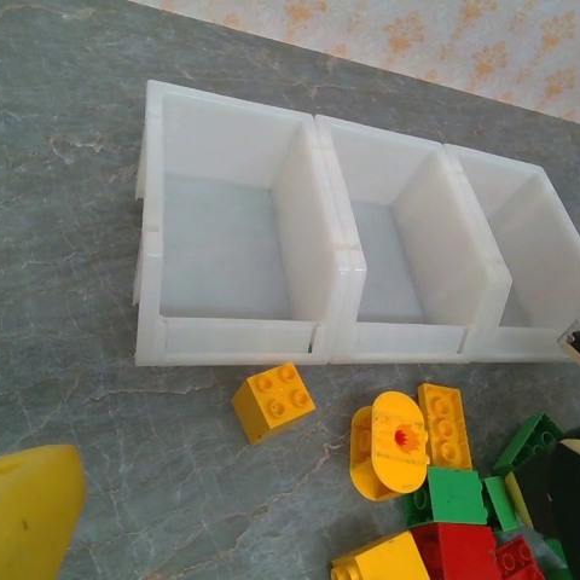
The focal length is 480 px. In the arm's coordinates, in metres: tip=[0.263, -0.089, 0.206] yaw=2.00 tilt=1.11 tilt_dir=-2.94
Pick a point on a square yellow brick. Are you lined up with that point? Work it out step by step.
Square yellow brick: pixel (272, 399)
Where the gripper would land if lowered vertically: (161, 561)
Offset right in the image ≈ 0.043 m
Offset up in the image ≈ 0.079 m
Image right, in the arm's axes = (cos(yaw), sin(yaw)) = (cos(2.00), sin(2.00)) = (-0.416, 0.909)
Image up, in the arm's axes = (-sin(yaw), cos(yaw)) = (-0.909, -0.416)
Move = offset right * image right + offset up * image up = 0.043 * (-0.416, 0.909) + 0.079 * (-0.909, -0.416) = (-0.090, 0.006) m
New position = tip + move = (0.263, -0.089) + (-0.090, 0.006) = (0.173, -0.083) m
Length of the move = sqrt((-0.090)^2 + 0.006^2) = 0.090 m
Lined up (within 0.02 m)? 0.090 >= 0.02, so no
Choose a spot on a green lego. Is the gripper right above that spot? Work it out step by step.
Green lego: pixel (450, 498)
Where the gripper would land if lowered vertically: (161, 561)
Offset right in the image ≈ 0.161 m
Offset up in the image ≈ 0.036 m
Image right, in the arm's axes = (cos(yaw), sin(yaw)) = (cos(2.00), sin(2.00)) = (-0.416, 0.909)
Image up, in the arm's axes = (-sin(yaw), cos(yaw)) = (-0.909, -0.416)
Move = offset right * image right + offset up * image up = 0.161 * (-0.416, 0.909) + 0.036 * (-0.909, -0.416) = (-0.100, 0.131) m
New position = tip + move = (0.263, -0.089) + (-0.100, 0.131) = (0.163, 0.042) m
Length of the move = sqrt((-0.100)^2 + 0.131^2) = 0.165 m
Lined up (within 0.02 m)? 0.165 >= 0.02, so no
